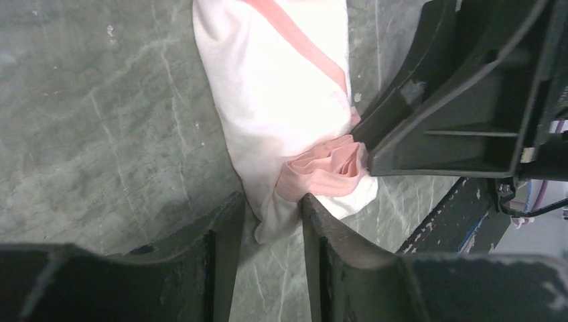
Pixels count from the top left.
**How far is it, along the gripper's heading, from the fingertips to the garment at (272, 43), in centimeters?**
4.8 cm

